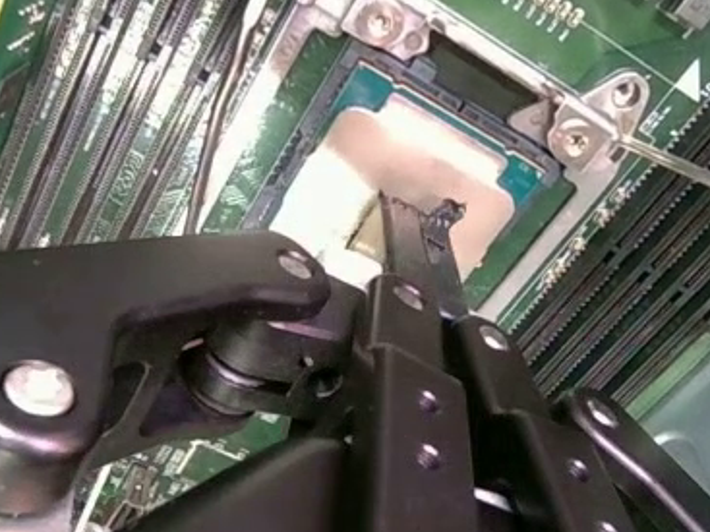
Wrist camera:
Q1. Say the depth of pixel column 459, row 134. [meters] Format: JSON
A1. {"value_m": 0.155}

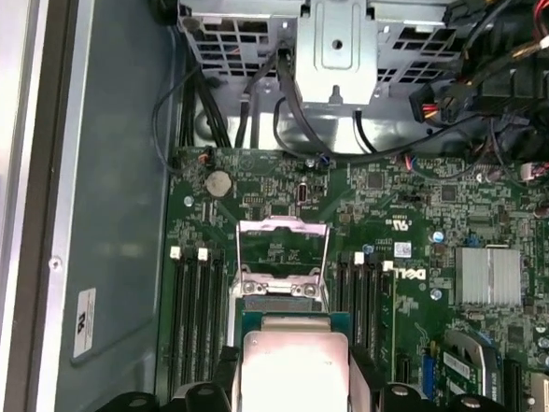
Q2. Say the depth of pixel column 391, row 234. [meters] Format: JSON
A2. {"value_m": 0.288}

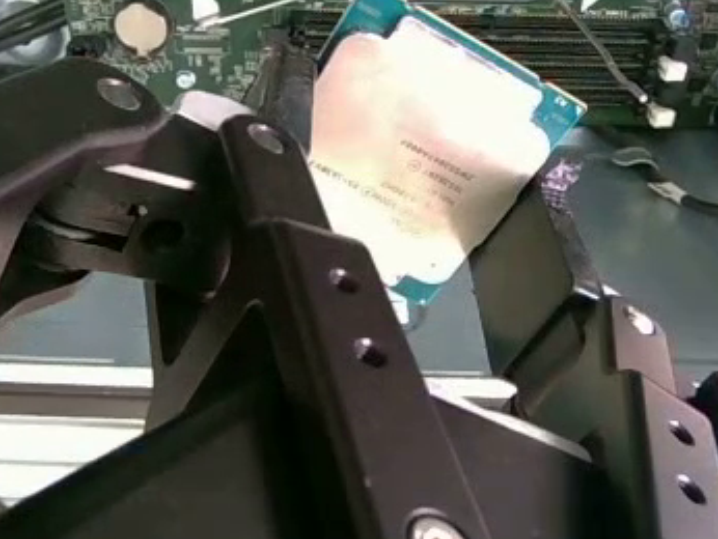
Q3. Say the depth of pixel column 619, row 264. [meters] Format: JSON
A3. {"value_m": 0.274}

